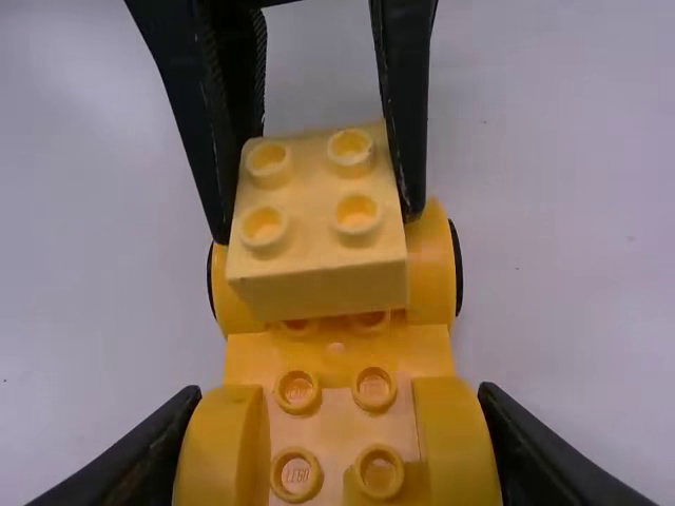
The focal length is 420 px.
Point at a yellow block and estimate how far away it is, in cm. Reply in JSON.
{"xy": [317, 241], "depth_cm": 7.7}
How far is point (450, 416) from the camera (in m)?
0.07
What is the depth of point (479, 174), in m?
0.14
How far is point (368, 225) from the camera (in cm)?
7.5
